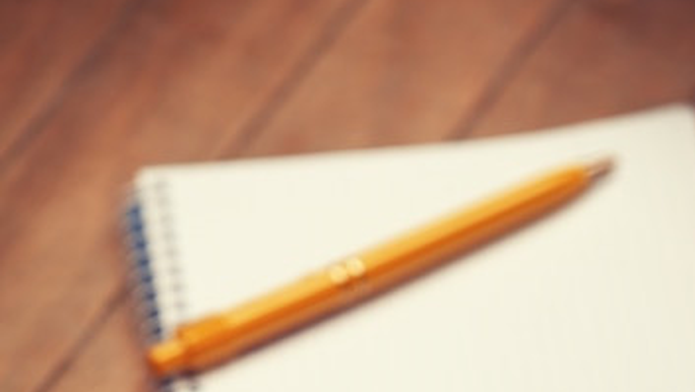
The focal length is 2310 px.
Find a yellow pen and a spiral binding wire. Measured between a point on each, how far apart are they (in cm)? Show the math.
Yellow pen: at (367, 274), depth ~ 60.0 cm
Spiral binding wire: at (160, 320), depth ~ 60.0 cm
Offset across the image ~ 5.5 cm
Depth offset = 60.0 - 60.0 = 0.0 cm
Distance = sqrt(offset across the image**2 + depth offset**2) = sqrt(5.5**2 + 0.0**2) = 5.5 cm
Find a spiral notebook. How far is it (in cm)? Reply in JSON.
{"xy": [463, 320], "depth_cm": 60.1}
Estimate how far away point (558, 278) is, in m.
0.610
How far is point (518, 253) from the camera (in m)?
0.616
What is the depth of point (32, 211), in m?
0.633
